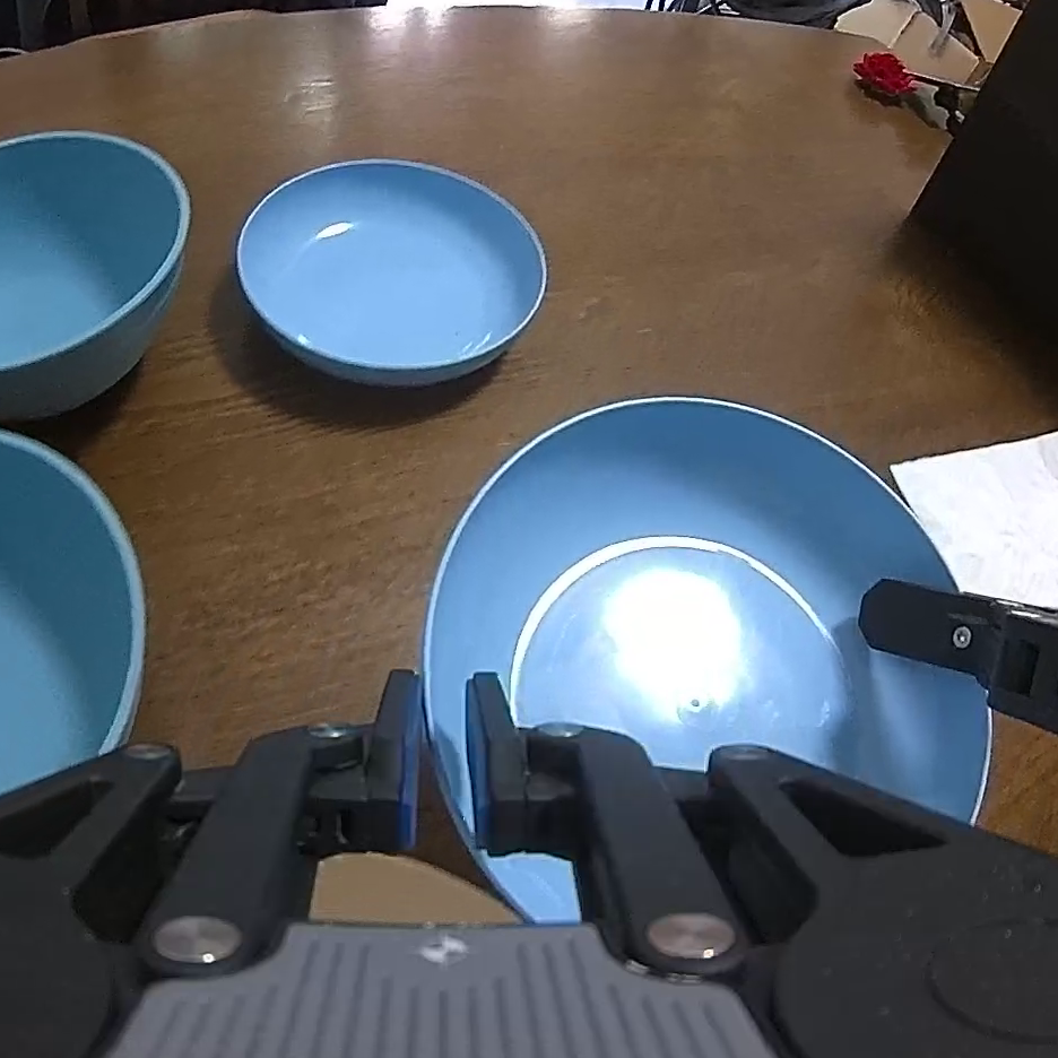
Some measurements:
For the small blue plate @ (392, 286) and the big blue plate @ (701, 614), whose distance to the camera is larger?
When the small blue plate @ (392, 286) and the big blue plate @ (701, 614) are compared by camera distance, the farther is the small blue plate.
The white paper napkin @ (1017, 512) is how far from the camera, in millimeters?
The estimated depth of the white paper napkin @ (1017, 512) from the camera is 394mm.
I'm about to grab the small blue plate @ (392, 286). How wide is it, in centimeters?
The small blue plate @ (392, 286) measures 14.6cm across.
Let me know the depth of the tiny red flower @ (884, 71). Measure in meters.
The tiny red flower @ (884, 71) lies at roughly 0.640m from the camera.
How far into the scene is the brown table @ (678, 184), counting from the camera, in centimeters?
The camera sees the brown table @ (678, 184) at a depth of 50.2cm.
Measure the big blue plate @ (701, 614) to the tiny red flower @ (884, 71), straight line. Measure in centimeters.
The segment joining the big blue plate @ (701, 614) and the tiny red flower @ (884, 71) has a length of 69.6cm.
